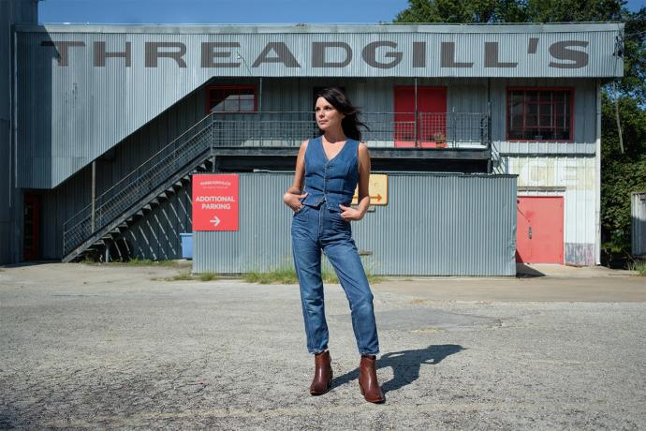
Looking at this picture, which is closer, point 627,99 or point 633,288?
point 633,288

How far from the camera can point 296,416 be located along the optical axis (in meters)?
3.56

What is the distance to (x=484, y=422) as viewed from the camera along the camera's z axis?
3.48 meters

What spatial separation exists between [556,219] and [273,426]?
21514 mm

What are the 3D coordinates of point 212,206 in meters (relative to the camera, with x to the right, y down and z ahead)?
(-2.74, -0.22, 16.92)

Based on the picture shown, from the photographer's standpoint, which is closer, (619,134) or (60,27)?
(60,27)

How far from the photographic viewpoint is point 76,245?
73.8 ft

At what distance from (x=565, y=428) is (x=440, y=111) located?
21385mm

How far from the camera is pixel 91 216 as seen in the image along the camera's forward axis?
2327 centimetres

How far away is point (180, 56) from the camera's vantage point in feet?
73.5

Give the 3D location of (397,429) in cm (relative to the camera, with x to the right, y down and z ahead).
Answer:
(36, 104, 335)

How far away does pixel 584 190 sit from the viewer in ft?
77.1

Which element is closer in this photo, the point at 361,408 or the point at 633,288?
the point at 361,408

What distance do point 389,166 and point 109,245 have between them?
9.46 metres

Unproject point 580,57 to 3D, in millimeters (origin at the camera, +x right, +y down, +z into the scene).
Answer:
(8469, -5180, 22516)

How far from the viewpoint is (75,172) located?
22.4m

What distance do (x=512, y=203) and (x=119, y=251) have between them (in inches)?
515

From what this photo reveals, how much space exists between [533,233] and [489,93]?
198 inches

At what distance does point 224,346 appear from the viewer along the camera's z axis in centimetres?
572

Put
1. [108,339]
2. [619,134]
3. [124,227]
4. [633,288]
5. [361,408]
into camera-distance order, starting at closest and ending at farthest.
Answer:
[361,408], [108,339], [633,288], [124,227], [619,134]

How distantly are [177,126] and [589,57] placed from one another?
1413 cm

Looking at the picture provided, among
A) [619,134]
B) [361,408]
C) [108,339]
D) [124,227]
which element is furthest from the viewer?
[619,134]

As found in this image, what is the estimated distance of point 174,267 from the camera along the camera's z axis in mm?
20672
